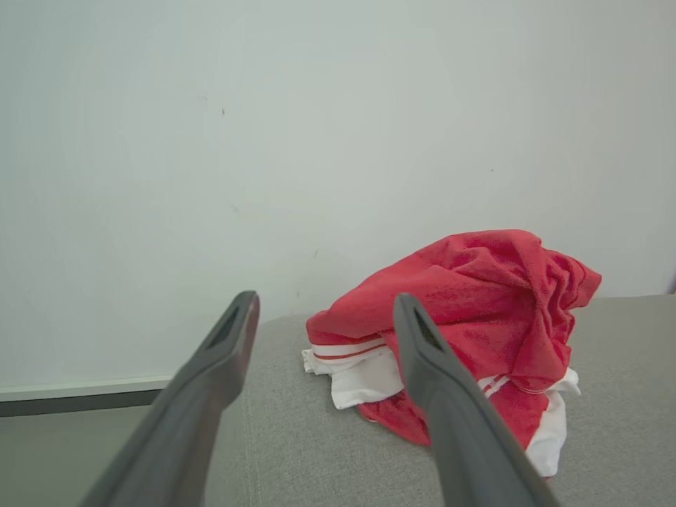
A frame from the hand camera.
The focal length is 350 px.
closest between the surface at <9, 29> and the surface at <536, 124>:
the surface at <9, 29>
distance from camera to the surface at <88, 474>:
0.540 m
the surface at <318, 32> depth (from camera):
0.575 m
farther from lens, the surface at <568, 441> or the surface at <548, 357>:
the surface at <568, 441>
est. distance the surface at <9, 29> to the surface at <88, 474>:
0.698 m
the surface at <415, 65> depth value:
0.636 m
